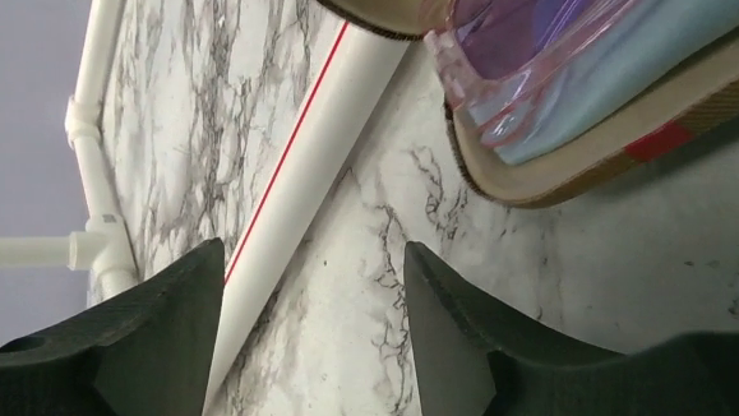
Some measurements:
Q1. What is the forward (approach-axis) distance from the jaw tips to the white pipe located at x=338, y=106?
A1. 2.1 inches

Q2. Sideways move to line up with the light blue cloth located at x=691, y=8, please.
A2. Right by 2.6 inches

